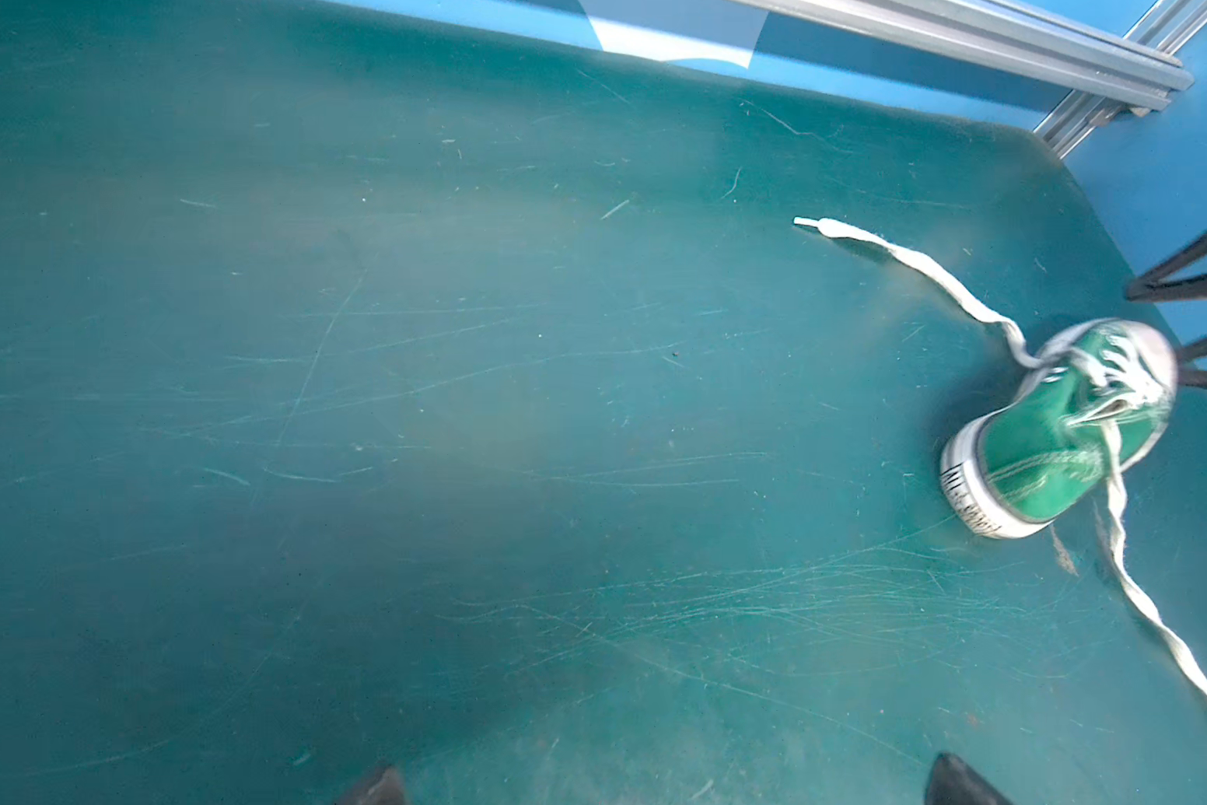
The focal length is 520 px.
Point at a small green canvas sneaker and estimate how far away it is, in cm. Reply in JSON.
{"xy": [1089, 408], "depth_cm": 25.2}
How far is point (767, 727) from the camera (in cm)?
20.9
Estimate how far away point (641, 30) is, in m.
0.336
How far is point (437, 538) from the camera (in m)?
0.190
